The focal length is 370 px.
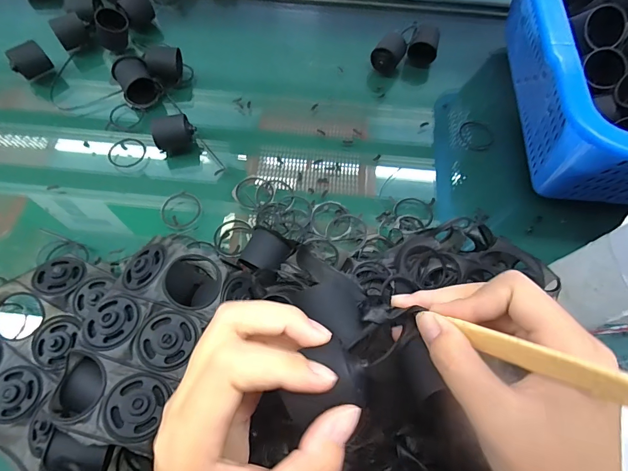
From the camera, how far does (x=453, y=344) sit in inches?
6.43

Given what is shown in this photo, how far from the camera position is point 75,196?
963mm

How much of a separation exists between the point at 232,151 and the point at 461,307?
69.6 centimetres

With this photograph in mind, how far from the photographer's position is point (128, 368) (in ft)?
0.663

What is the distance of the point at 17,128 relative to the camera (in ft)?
2.548

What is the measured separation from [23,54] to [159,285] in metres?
0.331

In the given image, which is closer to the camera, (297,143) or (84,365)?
(84,365)

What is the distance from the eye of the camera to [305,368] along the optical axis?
5.42 inches

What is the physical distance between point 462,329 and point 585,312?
14.9 cm

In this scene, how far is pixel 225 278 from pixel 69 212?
982 millimetres

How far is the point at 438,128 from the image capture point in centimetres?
52.0

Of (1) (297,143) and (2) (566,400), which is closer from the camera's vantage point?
(2) (566,400)

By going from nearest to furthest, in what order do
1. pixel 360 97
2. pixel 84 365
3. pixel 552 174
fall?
1. pixel 84 365
2. pixel 552 174
3. pixel 360 97

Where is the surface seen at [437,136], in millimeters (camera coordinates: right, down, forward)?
(174, -140, 515)

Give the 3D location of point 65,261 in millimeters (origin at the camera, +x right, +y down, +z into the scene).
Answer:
(-185, 19, 272)

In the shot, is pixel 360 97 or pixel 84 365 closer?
pixel 84 365

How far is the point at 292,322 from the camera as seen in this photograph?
0.159 m

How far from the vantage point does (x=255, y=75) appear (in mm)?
734

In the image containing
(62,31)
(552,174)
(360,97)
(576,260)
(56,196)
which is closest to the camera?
(576,260)

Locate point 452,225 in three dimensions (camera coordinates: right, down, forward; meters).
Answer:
(0.108, -0.008, 0.283)

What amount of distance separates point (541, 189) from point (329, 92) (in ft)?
1.739

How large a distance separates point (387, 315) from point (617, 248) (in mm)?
158

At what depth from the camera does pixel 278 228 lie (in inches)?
12.49
